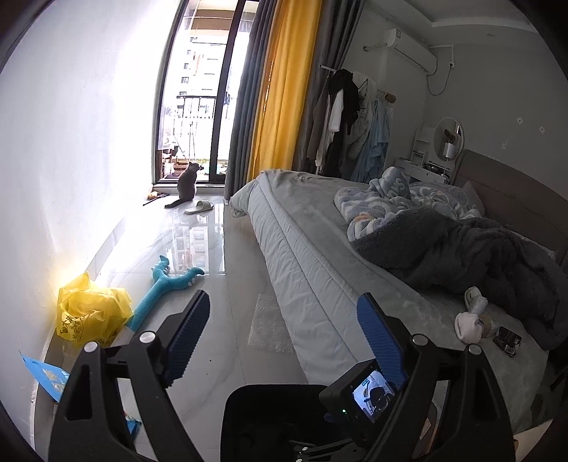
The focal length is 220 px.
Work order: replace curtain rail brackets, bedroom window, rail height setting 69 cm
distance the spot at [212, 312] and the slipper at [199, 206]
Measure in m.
Somewhere around 1.08 metres.

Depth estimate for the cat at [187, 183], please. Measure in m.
1.73 metres.

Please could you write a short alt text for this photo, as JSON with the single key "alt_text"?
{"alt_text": "A bedroom with a grey bed, a shiny tiled floor and tall curtains beside a bright window, seen from above a black gripper."}

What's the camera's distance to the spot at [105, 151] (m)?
It's about 0.82 metres away.

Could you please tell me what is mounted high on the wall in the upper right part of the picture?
A white air conditioner

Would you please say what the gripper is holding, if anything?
Nothing

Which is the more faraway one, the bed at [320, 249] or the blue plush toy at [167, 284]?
I think the blue plush toy.

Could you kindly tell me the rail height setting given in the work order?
69 cm

